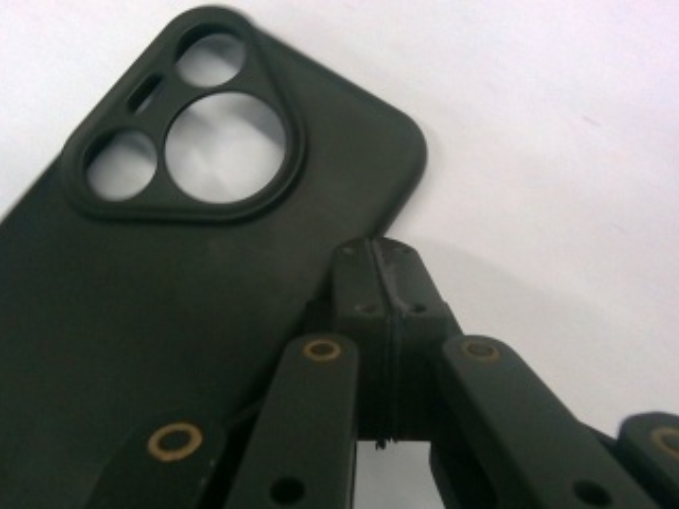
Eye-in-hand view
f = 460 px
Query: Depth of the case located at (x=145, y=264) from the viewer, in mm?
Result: 98
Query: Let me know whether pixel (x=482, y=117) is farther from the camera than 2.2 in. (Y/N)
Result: Y.
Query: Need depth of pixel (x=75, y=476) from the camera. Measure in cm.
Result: 8.9
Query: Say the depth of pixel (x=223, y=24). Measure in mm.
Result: 116
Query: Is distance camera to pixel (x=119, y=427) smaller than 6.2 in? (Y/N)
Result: Y.
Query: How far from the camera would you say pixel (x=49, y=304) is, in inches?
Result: 3.8
